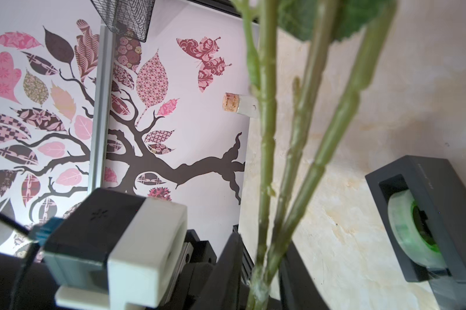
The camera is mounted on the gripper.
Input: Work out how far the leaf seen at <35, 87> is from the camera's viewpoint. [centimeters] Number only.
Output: 52.0
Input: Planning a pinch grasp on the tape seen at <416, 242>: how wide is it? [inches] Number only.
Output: 0.8
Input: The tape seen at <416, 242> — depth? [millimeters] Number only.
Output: 135
